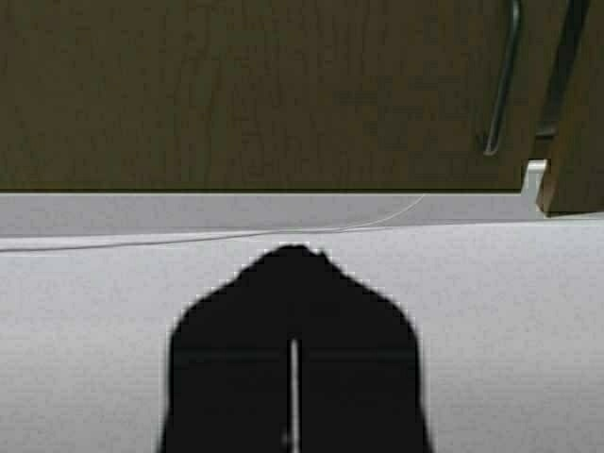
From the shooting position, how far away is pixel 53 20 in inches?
13.29

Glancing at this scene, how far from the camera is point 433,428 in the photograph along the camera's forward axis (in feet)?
2.04

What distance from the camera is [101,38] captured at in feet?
1.13

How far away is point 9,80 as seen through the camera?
35.7 centimetres

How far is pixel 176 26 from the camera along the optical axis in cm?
34.0
